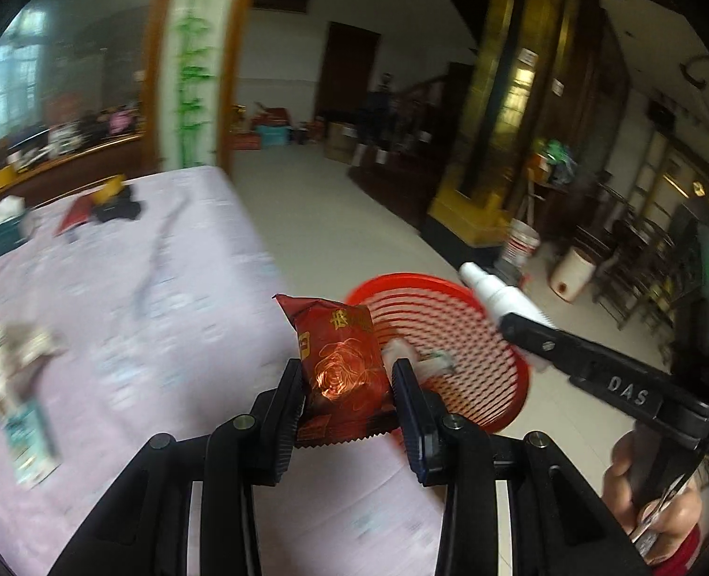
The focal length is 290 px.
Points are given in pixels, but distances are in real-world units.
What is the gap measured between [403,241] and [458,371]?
181.5 cm

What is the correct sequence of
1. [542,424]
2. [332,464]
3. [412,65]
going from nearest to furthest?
[332,464]
[542,424]
[412,65]

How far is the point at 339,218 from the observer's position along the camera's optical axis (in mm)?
2165

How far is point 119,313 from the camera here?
243mm

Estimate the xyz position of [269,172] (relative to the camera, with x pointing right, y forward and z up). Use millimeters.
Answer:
(-879, 2756, 1209)

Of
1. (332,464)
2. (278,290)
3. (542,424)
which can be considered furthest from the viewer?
(542,424)

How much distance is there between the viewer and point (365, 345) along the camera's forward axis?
11.8 centimetres

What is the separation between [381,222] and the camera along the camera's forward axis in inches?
88.45

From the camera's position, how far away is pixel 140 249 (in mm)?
332

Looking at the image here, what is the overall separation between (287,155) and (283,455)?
147.75 inches

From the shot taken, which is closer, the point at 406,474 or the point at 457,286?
the point at 406,474

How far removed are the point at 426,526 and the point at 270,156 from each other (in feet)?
12.227

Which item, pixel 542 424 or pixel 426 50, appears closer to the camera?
pixel 542 424

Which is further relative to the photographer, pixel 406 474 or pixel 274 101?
pixel 274 101

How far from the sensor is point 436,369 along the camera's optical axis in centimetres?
33.1

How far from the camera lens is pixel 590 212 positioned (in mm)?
2410

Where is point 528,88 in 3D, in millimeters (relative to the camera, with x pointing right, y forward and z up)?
(992, 1121, 1132)

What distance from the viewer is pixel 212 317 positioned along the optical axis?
0.271m

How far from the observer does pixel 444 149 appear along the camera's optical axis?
8.682 ft

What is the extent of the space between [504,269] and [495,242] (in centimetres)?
21.8

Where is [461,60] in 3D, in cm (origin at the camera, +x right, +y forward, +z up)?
(180.6, 346.5, 381.6)

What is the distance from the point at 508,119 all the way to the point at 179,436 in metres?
1.893

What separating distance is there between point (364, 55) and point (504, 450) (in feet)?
17.063
